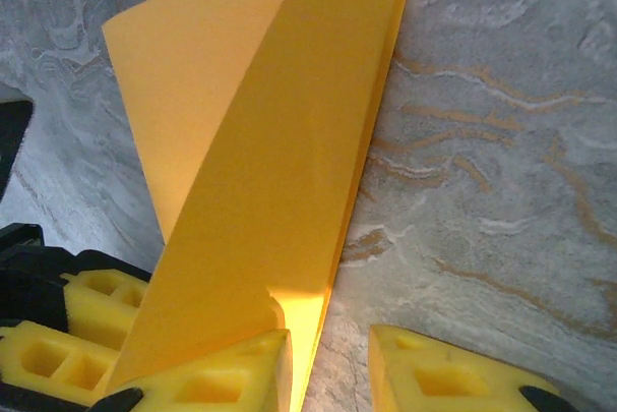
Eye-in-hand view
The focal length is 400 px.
<question>how much to nudge the hand left or right for the orange-yellow paper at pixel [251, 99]
In centimetres, please. Tell me briefly.</question>
<answer>From here, 1.5 centimetres to the left.</answer>
<question>How far ahead of the fingertips is the orange-yellow paper, measured along the gripper's pointing direction? In centimetres, please. Tell me briefly.</question>
<answer>0.7 centimetres forward.</answer>
<question>Vertically, in the tool's frame, how far is it from the tool tip's line to the orange-yellow paper? In centimetres, please. Tell me briefly.</question>
<answer>5.6 centimetres up in the tool frame.</answer>
